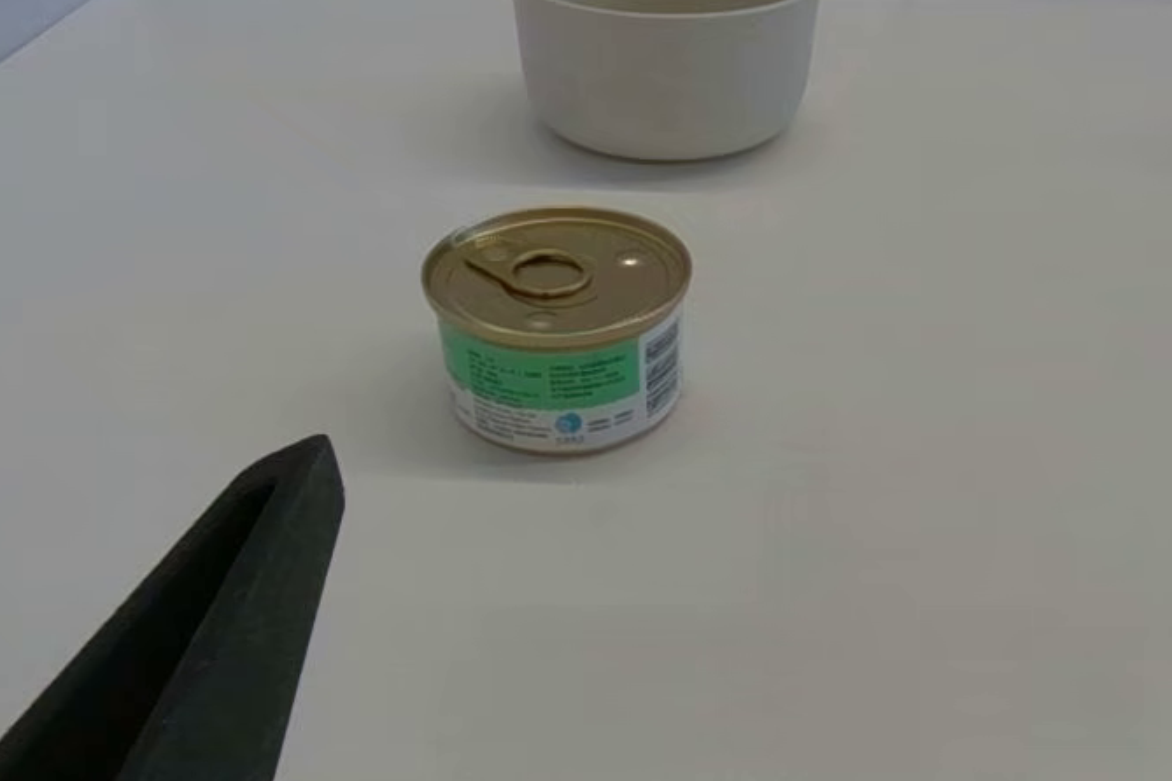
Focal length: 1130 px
Query: Please estimate how far the tin seen at [557, 328] lies from the beige bowl seen at [664, 41]. No need to be exact. Say it as you would aloud.
Result: fifteen centimetres
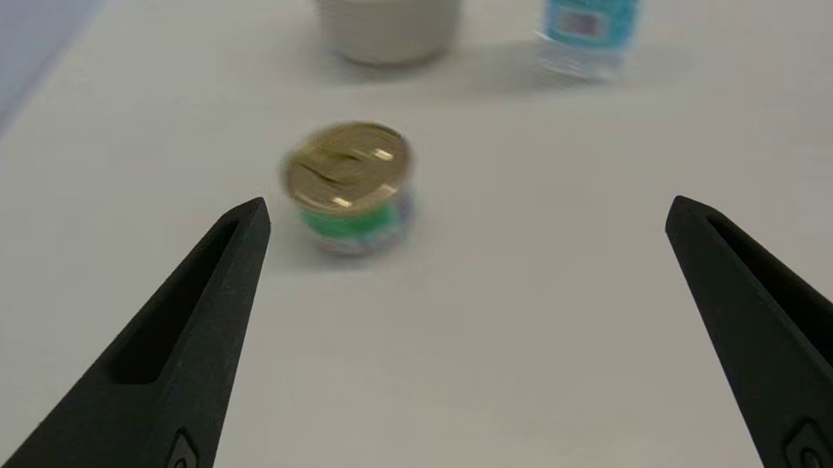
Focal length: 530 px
Query: Please estimate how far the can seen at [349, 185] lies from the bottle seen at [592, 12]. No need to be exact. Say it as you would aloud.
Result: nineteen centimetres
